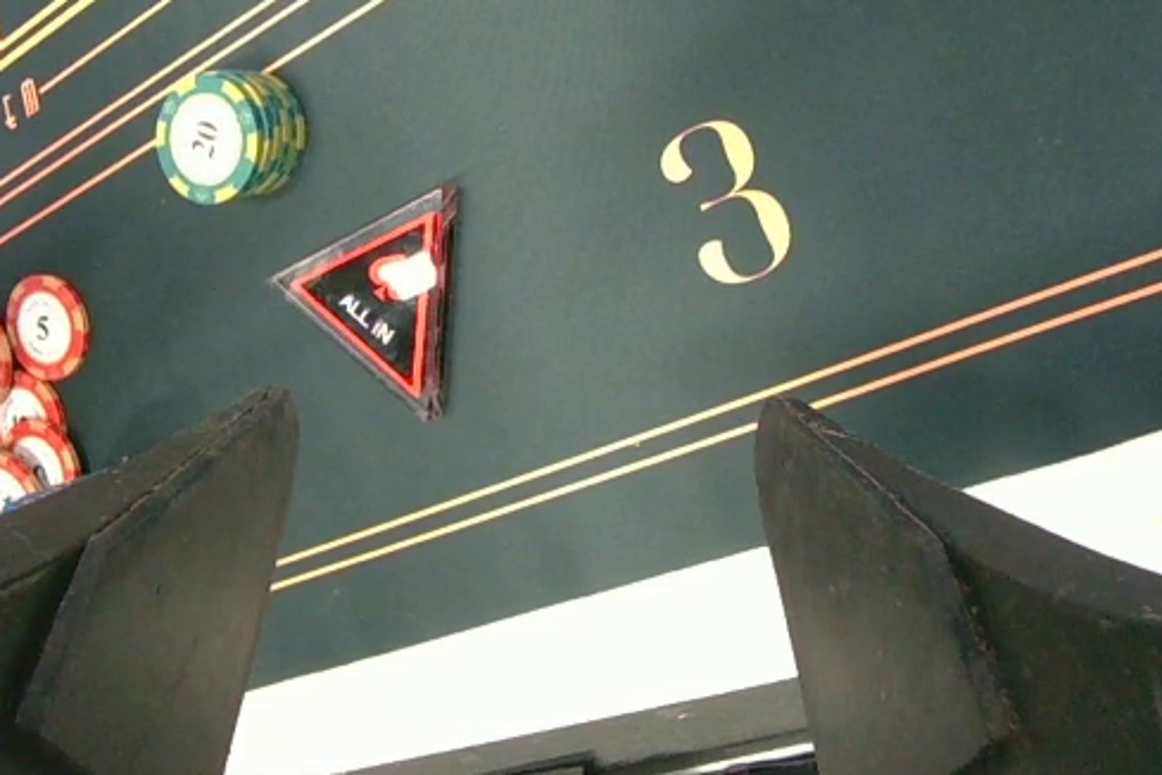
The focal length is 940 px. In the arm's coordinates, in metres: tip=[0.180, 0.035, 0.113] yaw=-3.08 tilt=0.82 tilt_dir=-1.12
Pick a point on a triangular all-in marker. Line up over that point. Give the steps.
Triangular all-in marker: at (371, 288)
Spot straight below the gripper: (694, 309)
Gap right in the image ≈ -0.100 m
Gap up in the image ≈ 0.002 m
Image right, in the arm's axes = (cos(yaw), sin(yaw)) = (cos(-3.08), sin(-3.08)) = (-0.998, -0.062)
Image up, in the arm's axes = (-sin(yaw), cos(yaw)) = (0.062, -0.998)
Move = gap right × image right + gap up × image up = -0.100 × (-0.998, -0.062) + 0.002 × (0.062, -0.998) = (0.100, 0.004) m
Target = tip + move = (0.180, 0.035) + (0.100, 0.004) = (0.280, 0.039) m
Length of the move = √(0.100² + 0.004²) = 0.100 m
Lined up already (within 0.02 m)? 0.100 ≥ 0.02, so no
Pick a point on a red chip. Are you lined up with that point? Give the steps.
Red chip: at (43, 317)
Spot straight below the gripper: (694, 309)
Gap right in the image ≈ -0.244 m
Gap up in the image ≈ -0.016 m
Image right, in the arm's axes = (cos(yaw), sin(yaw)) = (cos(-3.08), sin(-3.08)) = (-0.998, -0.062)
Image up, in the arm's axes = (-sin(yaw), cos(yaw)) = (0.062, -0.998)
Move = gap right × image right + gap up × image up = -0.244 × (-0.998, -0.062) + (-0.016) × (0.062, -0.998) = (0.243, 0.031) m
Target = tip + move = (0.180, 0.035) + (0.243, 0.031) = (0.423, 0.066) m
Length of the move = √(0.243² + 0.031²) = 0.245 m
Lined up (within 0.02 m)? 0.245 ≥ 0.02, so no
